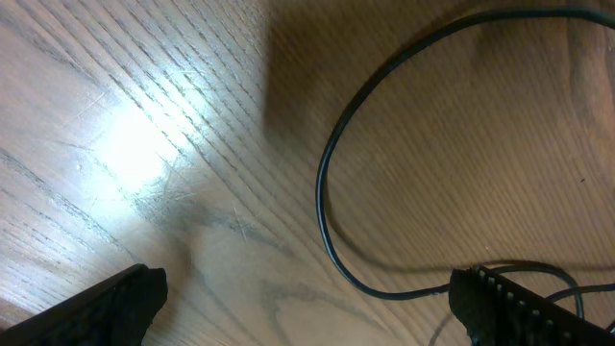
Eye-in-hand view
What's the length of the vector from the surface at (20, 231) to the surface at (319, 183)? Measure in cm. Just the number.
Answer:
17.9
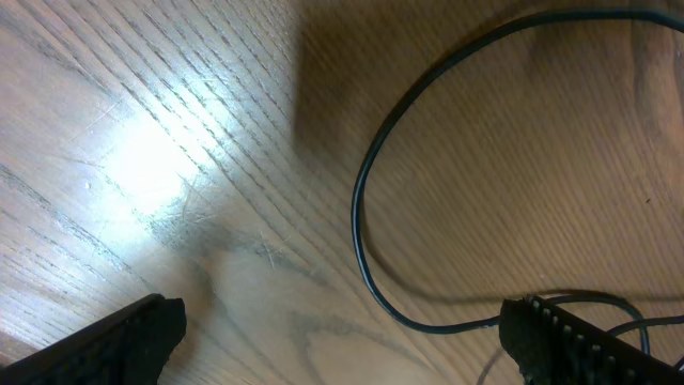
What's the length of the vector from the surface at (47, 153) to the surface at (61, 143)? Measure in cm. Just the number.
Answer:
0.9
